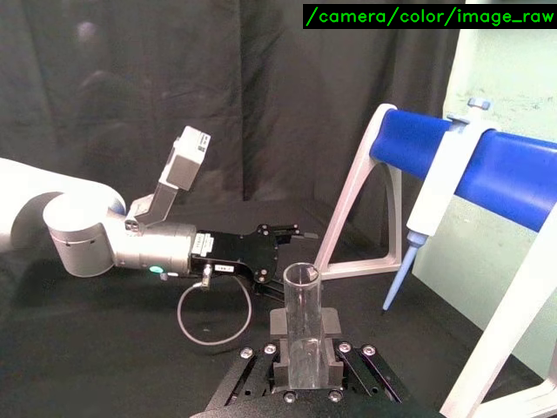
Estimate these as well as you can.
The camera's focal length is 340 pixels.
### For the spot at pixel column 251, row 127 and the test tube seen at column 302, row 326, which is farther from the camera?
The spot at pixel column 251, row 127

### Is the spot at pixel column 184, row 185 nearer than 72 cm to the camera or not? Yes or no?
Yes

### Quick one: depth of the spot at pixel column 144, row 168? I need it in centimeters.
75.1 cm

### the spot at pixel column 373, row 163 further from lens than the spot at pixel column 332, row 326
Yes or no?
Yes

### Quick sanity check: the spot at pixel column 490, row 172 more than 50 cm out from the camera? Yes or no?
No

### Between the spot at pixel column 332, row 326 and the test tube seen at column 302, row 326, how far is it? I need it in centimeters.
1.3 cm

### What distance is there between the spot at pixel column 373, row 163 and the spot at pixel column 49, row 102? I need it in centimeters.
61.4 cm

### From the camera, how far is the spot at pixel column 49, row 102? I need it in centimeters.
65.1 cm

